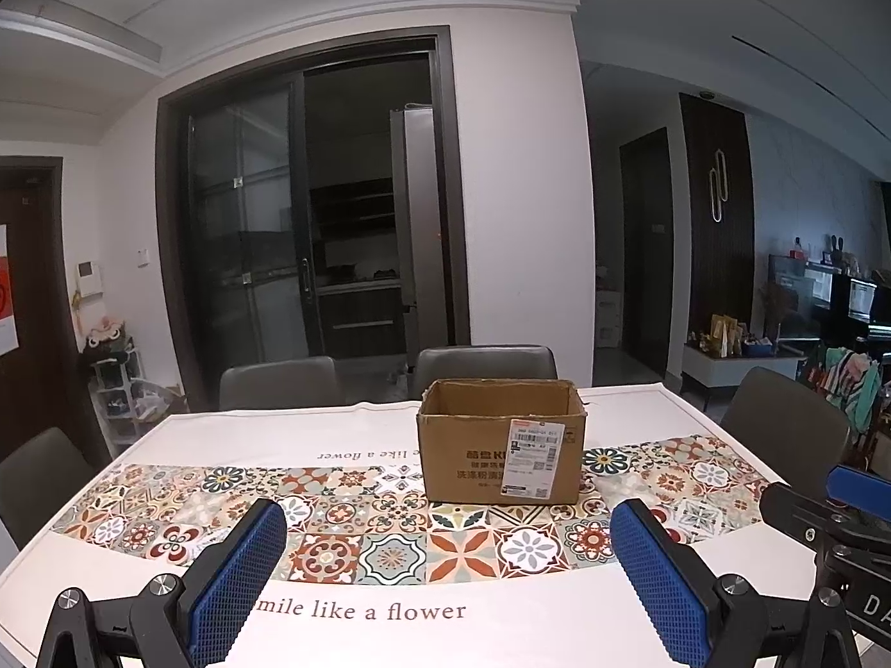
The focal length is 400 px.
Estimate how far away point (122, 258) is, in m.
1.507
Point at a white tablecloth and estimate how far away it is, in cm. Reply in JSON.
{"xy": [427, 666], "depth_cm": 32.2}
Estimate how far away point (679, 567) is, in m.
0.076
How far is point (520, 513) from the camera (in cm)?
54.6
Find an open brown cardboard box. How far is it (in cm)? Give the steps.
Pixel: (501, 451)
Opposite edges: (418, 438), (584, 438)
Apparent size = 584 - 418 = 166 px
Actual size: about 22.6 cm
Depth = focal length * actual size / apparent size = 400 * 22.6 / 166 = 54.5 cm
